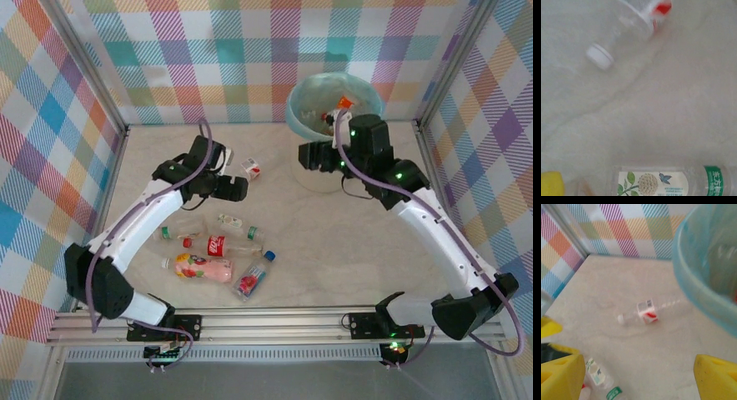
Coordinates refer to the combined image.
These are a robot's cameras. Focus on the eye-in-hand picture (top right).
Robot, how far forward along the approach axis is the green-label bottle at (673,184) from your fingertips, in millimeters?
92 mm.
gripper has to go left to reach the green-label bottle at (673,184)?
No.
